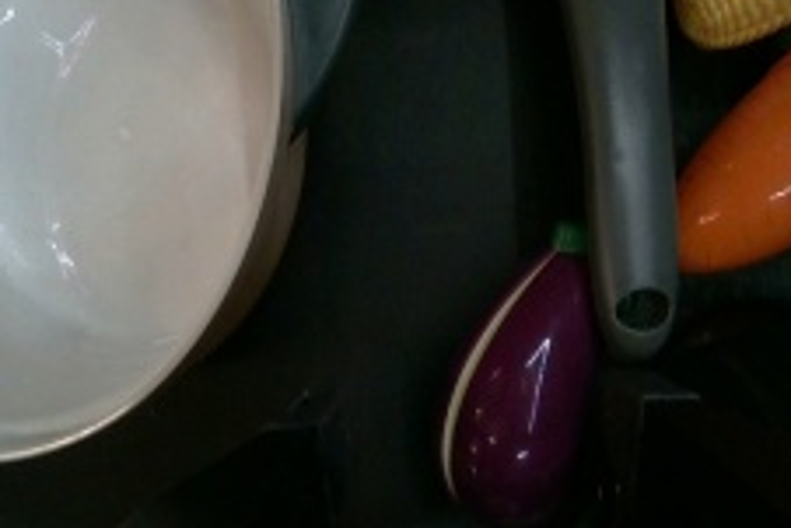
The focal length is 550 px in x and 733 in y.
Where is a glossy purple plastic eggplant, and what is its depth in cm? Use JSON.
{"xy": [519, 400], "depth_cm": 14.3}
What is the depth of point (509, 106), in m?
0.172
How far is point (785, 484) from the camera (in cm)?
8.2
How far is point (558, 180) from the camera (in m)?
0.171
